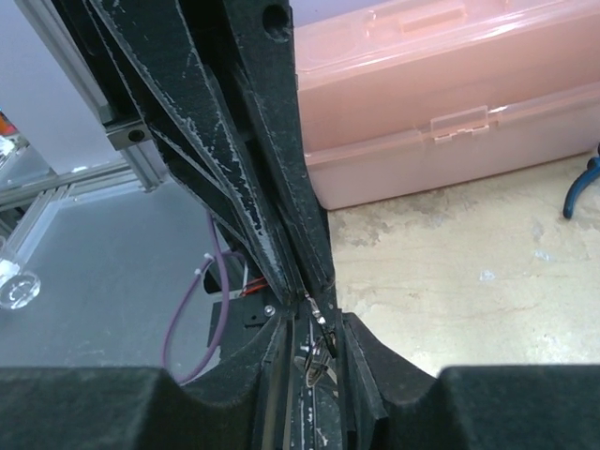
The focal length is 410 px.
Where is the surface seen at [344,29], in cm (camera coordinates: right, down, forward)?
(6.0, -26.1, 54.1)

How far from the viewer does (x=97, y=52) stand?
134 mm

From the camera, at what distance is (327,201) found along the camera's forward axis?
0.596 m

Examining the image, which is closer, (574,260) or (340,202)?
(574,260)

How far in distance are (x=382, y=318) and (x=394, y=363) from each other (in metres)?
0.394

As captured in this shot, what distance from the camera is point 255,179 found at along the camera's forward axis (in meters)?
0.119

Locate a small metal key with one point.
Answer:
[317,355]

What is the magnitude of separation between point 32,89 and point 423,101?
78.4cm

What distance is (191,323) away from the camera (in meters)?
0.536

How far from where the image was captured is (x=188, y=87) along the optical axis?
109 millimetres

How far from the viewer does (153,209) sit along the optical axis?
2.466 ft

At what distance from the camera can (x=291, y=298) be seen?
13.1 cm

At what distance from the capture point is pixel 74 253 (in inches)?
28.63

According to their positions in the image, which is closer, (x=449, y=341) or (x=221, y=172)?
(x=221, y=172)

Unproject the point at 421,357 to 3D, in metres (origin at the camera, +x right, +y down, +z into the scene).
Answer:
(0.128, 0.140, 0.421)

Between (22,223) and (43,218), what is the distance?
0.058 metres

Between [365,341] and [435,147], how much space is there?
0.452 meters

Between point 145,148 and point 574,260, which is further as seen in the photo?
point 145,148
